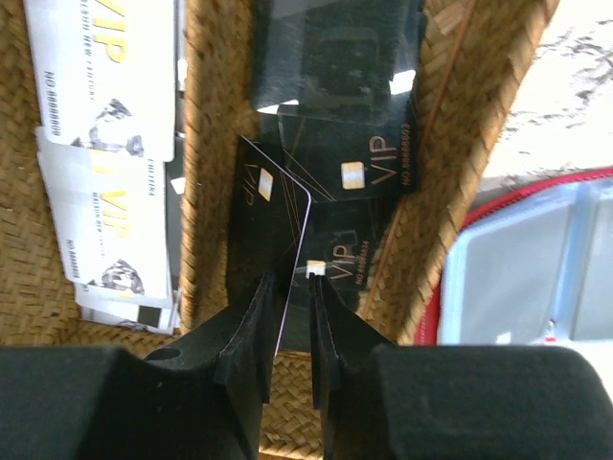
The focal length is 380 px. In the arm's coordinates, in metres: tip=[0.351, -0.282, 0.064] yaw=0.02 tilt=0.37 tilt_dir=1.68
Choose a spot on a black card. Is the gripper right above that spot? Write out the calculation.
Black card: at (271, 205)
Spot straight below the gripper: (294, 269)
Gap right in the image ~ -0.010 m
Gap up in the image ~ 0.023 m
Image right, in the arm's axes = (cos(yaw), sin(yaw)) = (cos(0.02), sin(0.02)) = (1.000, 0.020)
Image up, in the arm's axes = (-sin(yaw), cos(yaw)) = (-0.020, 1.000)
Move = gap right * image right + gap up * image up = -0.010 * (1.000, 0.020) + 0.023 * (-0.020, 1.000) = (-0.010, 0.023) m
Target = tip + move = (0.351, -0.282) + (-0.010, 0.023) = (0.341, -0.259) m
Distance to move = sqrt((-0.010)**2 + 0.023**2) = 0.025 m
Lined up (within 0.02 m)? 0.025 >= 0.02, so no
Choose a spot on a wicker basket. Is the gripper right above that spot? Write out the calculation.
Wicker basket: at (480, 43)
Spot straight below the gripper: (294, 269)
Gap right in the image ~ 0.062 m
Gap up in the image ~ 0.085 m
Image right, in the arm's axes = (cos(yaw), sin(yaw)) = (cos(0.02), sin(0.02)) = (1.000, 0.020)
Image up, in the arm's axes = (-sin(yaw), cos(yaw)) = (-0.020, 1.000)
Move = gap right * image right + gap up * image up = 0.062 * (1.000, 0.020) + 0.085 * (-0.020, 1.000) = (0.060, 0.086) m
Target = tip + move = (0.351, -0.282) + (0.060, 0.086) = (0.411, -0.196) m
Distance to move = sqrt(0.060**2 + 0.086**2) = 0.105 m
Lined up (within 0.02 m)? 0.105 >= 0.02, so no
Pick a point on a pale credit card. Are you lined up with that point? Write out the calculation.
Pale credit card: at (102, 53)
Spot straight below the gripper: (294, 269)
Gap right in the image ~ -0.073 m
Gap up in the image ~ 0.080 m
Image right, in the arm's axes = (cos(yaw), sin(yaw)) = (cos(0.02), sin(0.02)) = (1.000, 0.020)
Image up, in the arm's axes = (-sin(yaw), cos(yaw)) = (-0.020, 1.000)
Move = gap right * image right + gap up * image up = -0.073 * (1.000, 0.020) + 0.080 * (-0.020, 1.000) = (-0.075, 0.079) m
Target = tip + move = (0.351, -0.282) + (-0.075, 0.079) = (0.276, -0.203) m
Distance to move = sqrt((-0.075)**2 + 0.079**2) = 0.109 m
Lined up (within 0.02 m)? 0.109 >= 0.02, so no
